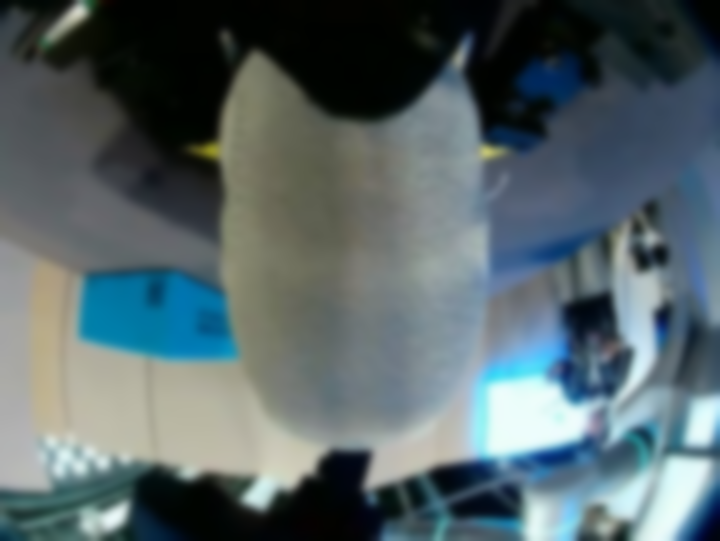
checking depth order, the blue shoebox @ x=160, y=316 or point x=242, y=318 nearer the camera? point x=242, y=318
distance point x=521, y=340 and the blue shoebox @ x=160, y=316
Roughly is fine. around 2.2 m
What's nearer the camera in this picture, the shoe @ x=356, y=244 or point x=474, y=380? the shoe @ x=356, y=244
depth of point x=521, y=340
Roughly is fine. around 1.8 m
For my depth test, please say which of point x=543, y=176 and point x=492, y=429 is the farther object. point x=492, y=429
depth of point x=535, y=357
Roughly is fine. around 1.7 m
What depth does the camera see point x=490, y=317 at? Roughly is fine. around 1.9 m
